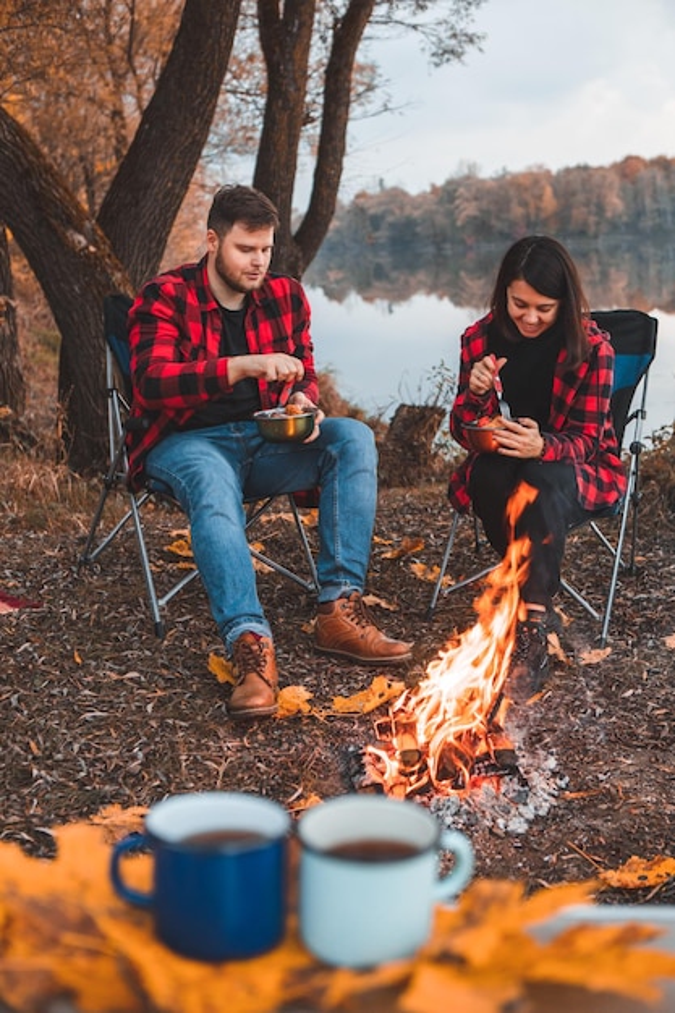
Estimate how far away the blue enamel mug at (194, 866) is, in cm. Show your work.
Opposite edges: (109, 876), (286, 876)
Actual size ≈ 14.1 cm
Size in pixels = 286 − 109 = 177 px
Focal length ≈ 1120 px
Depth = focal length × actual size / size in pixels = 1120 × 14.1 / 177 = 89.2 cm
